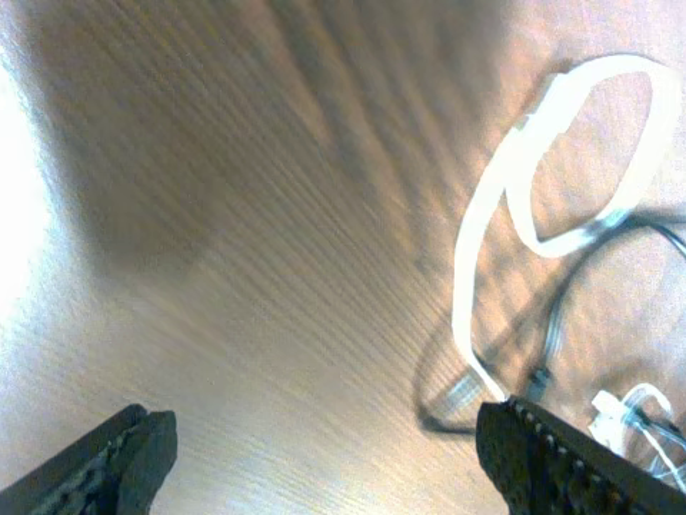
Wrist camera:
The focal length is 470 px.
The distance between the lens and the spot at pixel <160, 198> is 126 mm.
Measured point to point, the spot at pixel <160, 198> and the spot at pixel <610, 226> are 227 mm apart.
From where the picture was taken, the spot at pixel <50, 308> is about 125 mm away.
In this photo, of the spot at pixel <152, 372> and the spot at pixel <610, 226>, the one closer to the camera is the spot at pixel <152, 372>.
